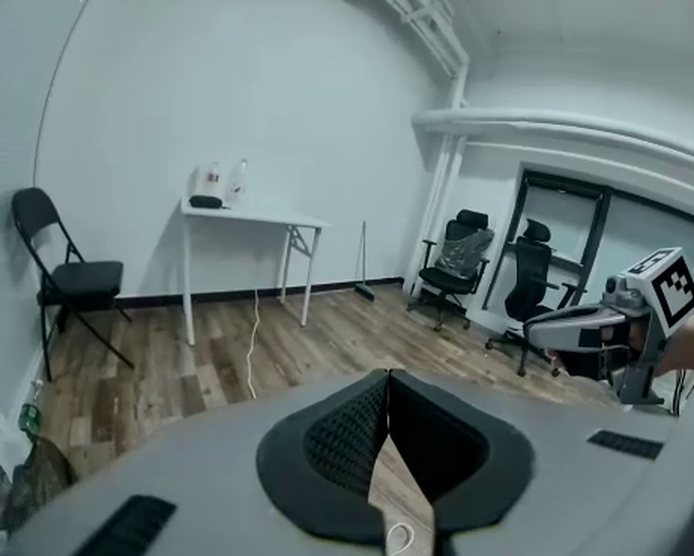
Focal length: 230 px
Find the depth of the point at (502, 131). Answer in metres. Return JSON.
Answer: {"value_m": 1.58}
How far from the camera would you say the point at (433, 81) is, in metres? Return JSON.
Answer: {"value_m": 2.06}
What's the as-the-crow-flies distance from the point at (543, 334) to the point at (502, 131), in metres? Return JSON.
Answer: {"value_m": 2.38}
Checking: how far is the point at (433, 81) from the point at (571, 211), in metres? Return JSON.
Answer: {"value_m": 2.25}
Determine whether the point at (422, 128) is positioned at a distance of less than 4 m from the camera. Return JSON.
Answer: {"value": true}
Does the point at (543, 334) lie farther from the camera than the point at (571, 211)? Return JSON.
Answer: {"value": false}
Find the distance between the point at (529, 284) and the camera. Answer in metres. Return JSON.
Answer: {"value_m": 1.46}
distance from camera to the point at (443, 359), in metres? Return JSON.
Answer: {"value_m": 1.55}
